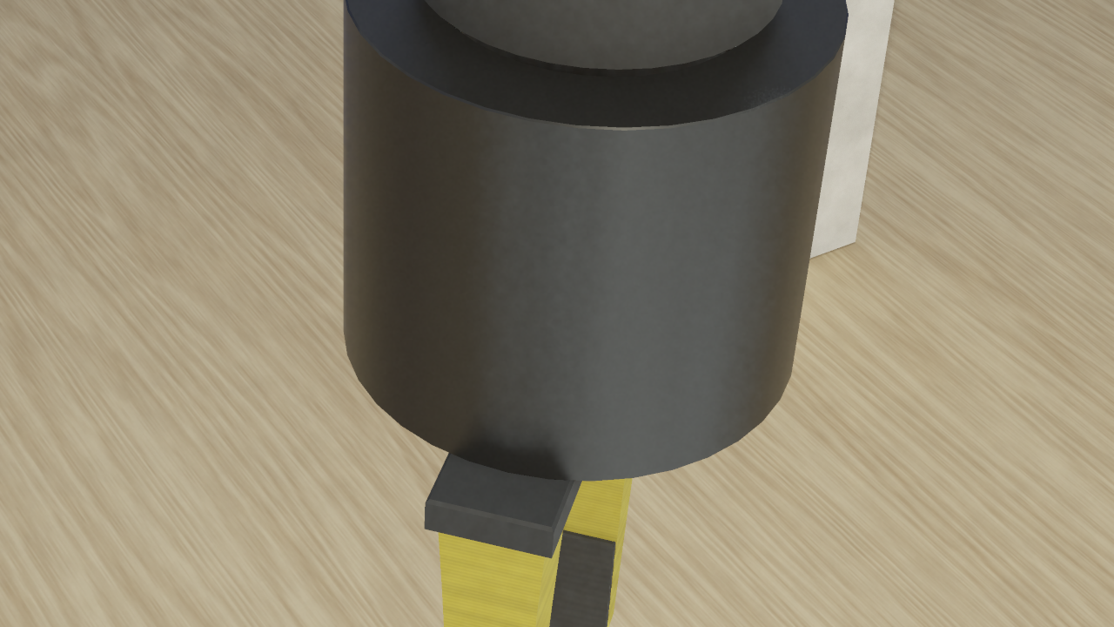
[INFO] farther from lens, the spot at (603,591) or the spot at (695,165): The spot at (603,591)
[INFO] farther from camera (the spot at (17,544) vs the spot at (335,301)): The spot at (335,301)
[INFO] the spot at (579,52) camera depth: 28.6 cm
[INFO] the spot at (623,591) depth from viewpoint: 181.4 cm
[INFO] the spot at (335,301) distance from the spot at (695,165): 182.7 cm
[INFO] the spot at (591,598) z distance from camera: 41.9 cm
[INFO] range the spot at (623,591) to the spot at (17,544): 49.3 cm
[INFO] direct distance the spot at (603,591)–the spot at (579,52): 15.6 cm
